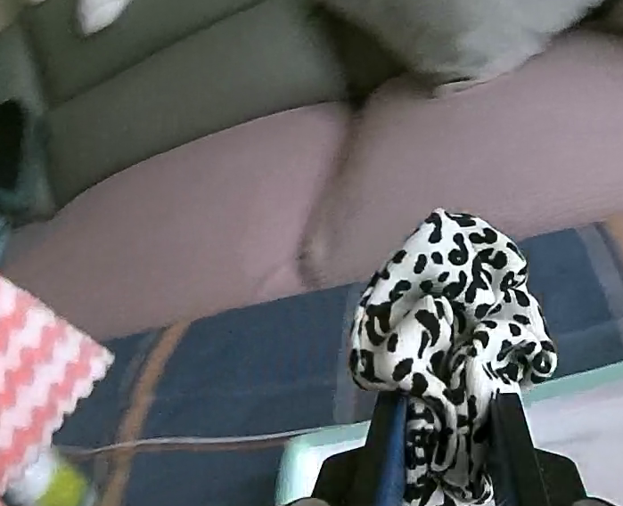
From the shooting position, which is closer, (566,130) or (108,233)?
(566,130)

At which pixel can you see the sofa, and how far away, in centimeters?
(610, 162), 44.8 centimeters

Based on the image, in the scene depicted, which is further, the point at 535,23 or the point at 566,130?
the point at 535,23

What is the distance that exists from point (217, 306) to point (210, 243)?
0.13 meters

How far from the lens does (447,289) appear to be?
0.406ft

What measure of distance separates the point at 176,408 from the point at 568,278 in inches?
12.68

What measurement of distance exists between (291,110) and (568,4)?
51.0 centimetres

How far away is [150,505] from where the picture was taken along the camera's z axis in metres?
0.36

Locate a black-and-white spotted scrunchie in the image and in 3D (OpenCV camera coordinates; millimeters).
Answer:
(450,348), at (30, 21, 117)

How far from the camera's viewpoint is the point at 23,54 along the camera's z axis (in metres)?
1.21

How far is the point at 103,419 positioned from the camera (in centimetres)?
46.6

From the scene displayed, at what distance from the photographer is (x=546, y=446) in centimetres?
26.7

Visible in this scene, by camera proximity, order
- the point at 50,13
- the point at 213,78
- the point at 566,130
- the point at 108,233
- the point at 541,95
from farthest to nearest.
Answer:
the point at 50,13 > the point at 213,78 > the point at 108,233 > the point at 541,95 > the point at 566,130

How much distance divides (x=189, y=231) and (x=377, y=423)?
636 mm

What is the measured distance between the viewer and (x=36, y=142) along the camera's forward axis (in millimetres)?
1181

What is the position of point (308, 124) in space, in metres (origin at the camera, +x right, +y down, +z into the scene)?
(-0.009, -0.212, 0.894)

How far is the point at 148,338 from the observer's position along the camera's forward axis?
542 mm

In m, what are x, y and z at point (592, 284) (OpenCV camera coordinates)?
(0.194, 0.022, 0.345)

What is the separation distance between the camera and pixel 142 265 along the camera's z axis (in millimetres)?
694
